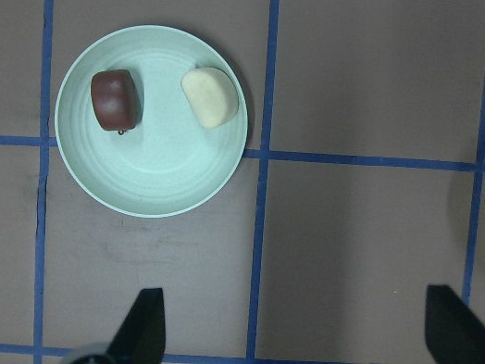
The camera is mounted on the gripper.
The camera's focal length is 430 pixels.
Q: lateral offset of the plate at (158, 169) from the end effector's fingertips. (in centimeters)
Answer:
12.4 centimeters to the left
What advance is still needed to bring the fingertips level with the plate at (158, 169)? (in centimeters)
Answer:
31.5 centimeters
